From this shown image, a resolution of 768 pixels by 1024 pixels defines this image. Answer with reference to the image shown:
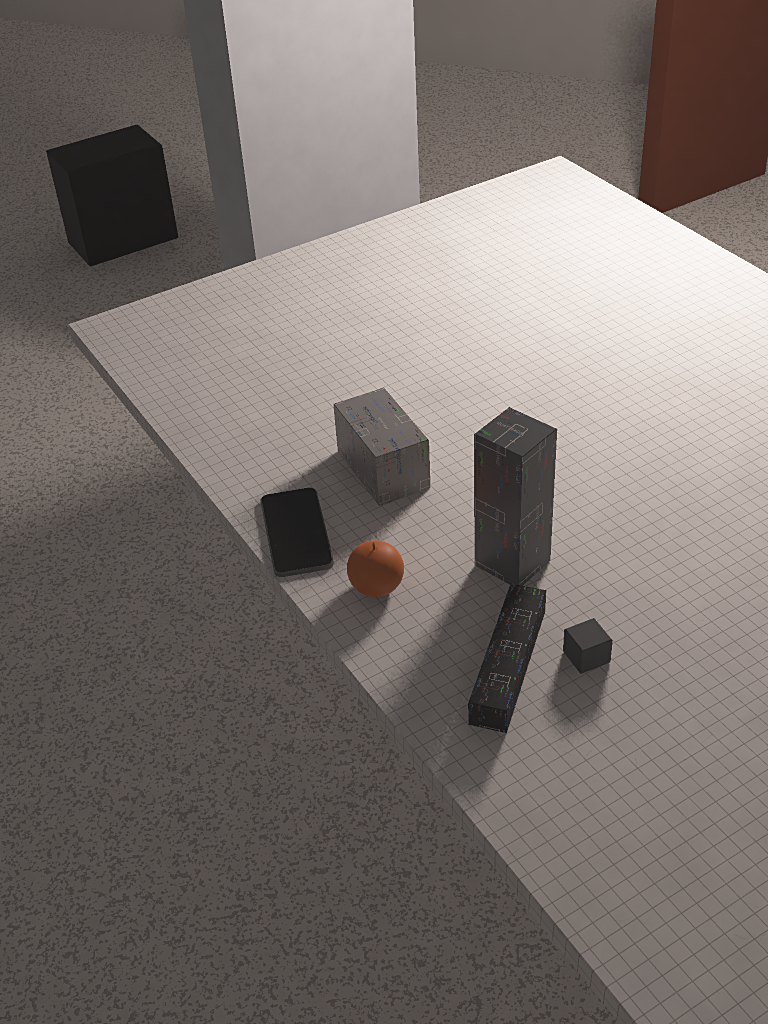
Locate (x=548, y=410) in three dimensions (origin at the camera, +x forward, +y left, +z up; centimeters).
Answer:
(175.3, -23.2, 14.3)

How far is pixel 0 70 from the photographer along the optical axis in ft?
14.742

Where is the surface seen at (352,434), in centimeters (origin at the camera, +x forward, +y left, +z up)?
(162.0, 4.1, 10.1)

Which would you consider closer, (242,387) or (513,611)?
(513,611)

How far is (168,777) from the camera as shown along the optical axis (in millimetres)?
2082

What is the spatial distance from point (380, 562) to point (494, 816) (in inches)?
13.37

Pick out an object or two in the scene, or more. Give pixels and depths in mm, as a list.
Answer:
- box (513, 496): 1401 mm

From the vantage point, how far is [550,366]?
183.4cm

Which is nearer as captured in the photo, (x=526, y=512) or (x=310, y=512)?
(x=526, y=512)

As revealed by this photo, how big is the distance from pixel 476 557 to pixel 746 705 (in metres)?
0.361

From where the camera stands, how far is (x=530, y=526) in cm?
144.1

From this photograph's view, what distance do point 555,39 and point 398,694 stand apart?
3.326 meters

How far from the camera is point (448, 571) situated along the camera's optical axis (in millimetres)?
1518

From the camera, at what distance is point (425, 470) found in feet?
5.297

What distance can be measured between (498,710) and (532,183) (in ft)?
4.170

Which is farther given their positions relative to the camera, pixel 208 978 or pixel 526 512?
pixel 208 978

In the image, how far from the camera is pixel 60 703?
87.27 inches

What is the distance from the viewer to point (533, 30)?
4.141m
